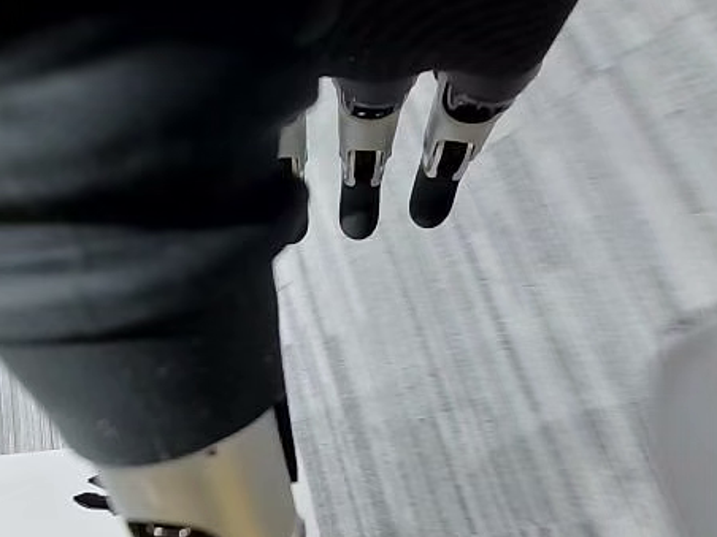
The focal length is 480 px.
### Farther one, the spot at column 384, row 70 or the spot at column 581, row 531?
The spot at column 581, row 531 is further away.

### Quick one: depth of the spot at column 670, row 341? Answer in centimeters.
Approximately 49.9 centimeters.

### camera distance: the spot at column 494, row 40 less than the spot at column 628, row 179? Reply YES or NO.
YES

### Can you tell how far the spot at column 551, row 254 is from the camera? Answer in centimeters.
Roughly 58.8 centimeters from the viewpoint.

### How far are the spot at column 551, row 254 and the spot at column 384, row 70 from each other? Answer in centimeters.
Around 55.7 centimeters.

### Is distance camera to the spot at column 530, row 361 smaller than 100 centimeters? Reply YES or NO.
YES

